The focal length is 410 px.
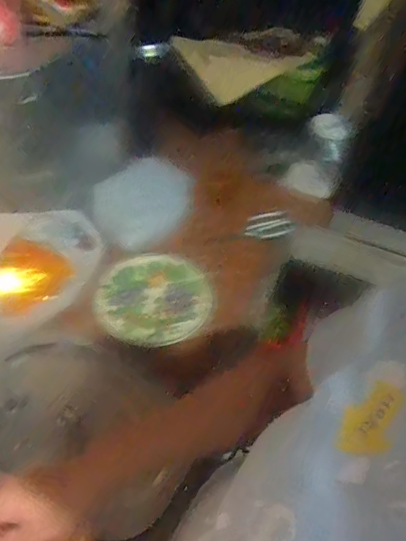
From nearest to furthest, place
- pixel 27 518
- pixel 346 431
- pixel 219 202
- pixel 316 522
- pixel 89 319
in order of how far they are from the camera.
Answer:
pixel 316 522 < pixel 346 431 < pixel 27 518 < pixel 89 319 < pixel 219 202

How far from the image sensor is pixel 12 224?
70.9 cm

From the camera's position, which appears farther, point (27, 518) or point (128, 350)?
point (128, 350)

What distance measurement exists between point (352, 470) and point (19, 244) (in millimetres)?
678

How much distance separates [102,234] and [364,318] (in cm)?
59.8

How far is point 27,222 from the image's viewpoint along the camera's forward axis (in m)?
0.72

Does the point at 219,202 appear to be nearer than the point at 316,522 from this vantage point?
No

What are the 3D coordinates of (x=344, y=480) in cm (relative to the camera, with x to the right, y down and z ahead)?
(7.2, 10.7, 20.8)

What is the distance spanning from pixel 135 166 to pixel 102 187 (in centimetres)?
7.6

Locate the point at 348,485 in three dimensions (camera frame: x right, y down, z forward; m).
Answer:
(0.073, 0.108, 0.205)

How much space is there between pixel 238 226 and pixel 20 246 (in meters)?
0.47

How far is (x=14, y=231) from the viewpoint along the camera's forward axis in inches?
28.20

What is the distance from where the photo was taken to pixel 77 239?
0.78m

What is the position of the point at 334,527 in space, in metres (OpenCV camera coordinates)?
(0.064, 0.124, 0.197)

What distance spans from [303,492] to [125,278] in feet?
2.02

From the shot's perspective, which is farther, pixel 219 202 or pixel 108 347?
pixel 219 202

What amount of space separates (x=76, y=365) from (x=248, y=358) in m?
0.27

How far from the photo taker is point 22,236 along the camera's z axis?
72.6 cm

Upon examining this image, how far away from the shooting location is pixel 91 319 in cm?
70.4

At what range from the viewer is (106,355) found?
0.67 m

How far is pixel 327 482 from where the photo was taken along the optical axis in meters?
0.21

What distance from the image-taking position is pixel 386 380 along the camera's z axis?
9.12 inches

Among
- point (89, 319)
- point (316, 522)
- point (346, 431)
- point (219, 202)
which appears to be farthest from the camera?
point (219, 202)
